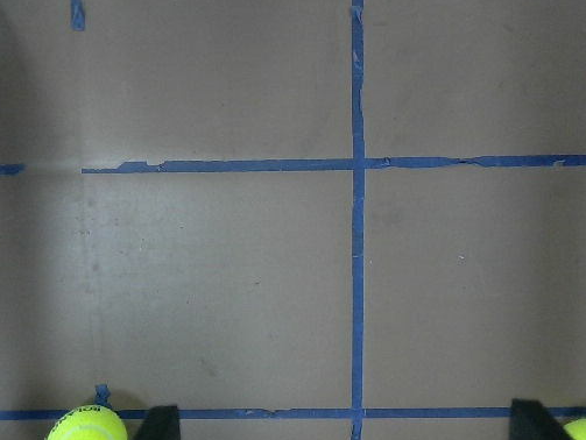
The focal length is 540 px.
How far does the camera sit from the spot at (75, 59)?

The depth is 475 mm.

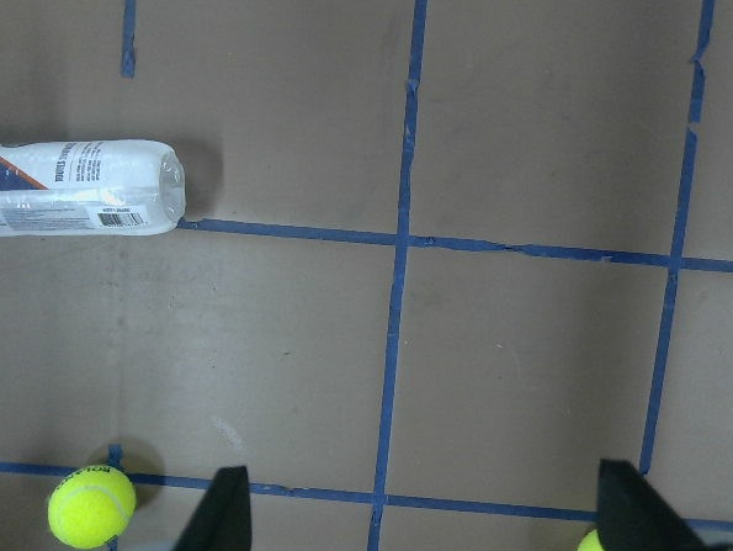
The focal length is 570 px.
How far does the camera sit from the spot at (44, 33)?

The depth is 483 mm.

